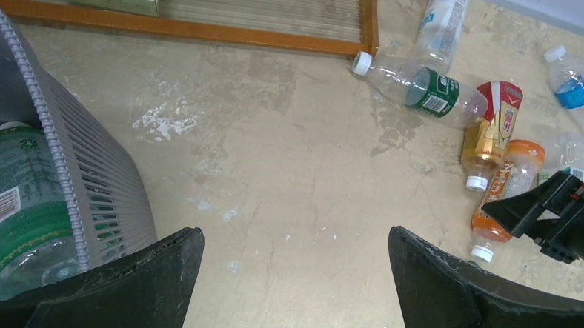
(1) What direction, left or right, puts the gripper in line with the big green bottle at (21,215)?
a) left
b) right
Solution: a
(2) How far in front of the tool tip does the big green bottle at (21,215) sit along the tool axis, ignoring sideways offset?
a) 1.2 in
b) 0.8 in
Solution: a
